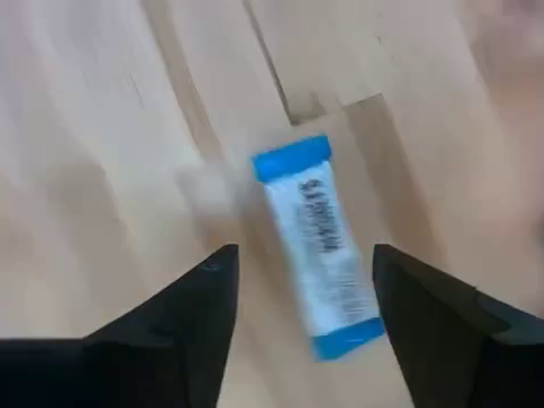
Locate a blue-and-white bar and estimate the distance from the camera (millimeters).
(314, 249), 153 millimetres
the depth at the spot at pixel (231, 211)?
168 millimetres.
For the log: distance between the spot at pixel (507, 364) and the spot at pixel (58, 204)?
177 millimetres.
